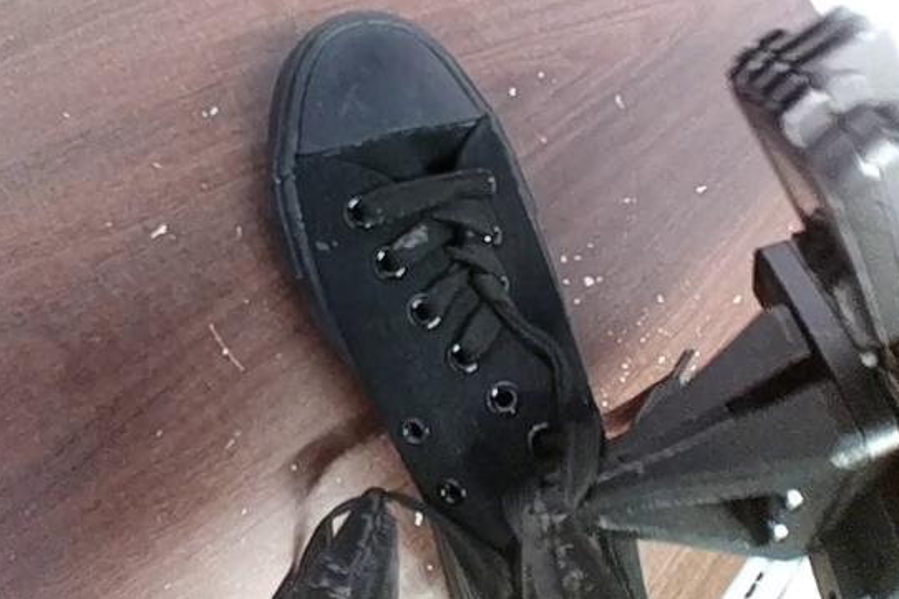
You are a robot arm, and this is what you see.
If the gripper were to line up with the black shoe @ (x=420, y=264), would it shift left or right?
Left for the black shoe @ (x=420, y=264).
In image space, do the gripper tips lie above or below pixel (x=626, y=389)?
The gripper tips appear below pixel (x=626, y=389) in the frame.
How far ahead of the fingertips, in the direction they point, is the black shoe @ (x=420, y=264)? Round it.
Close to 0.07 metres.
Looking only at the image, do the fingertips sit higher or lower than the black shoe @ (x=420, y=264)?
In the image, the fingertips appear lower than the black shoe @ (x=420, y=264).
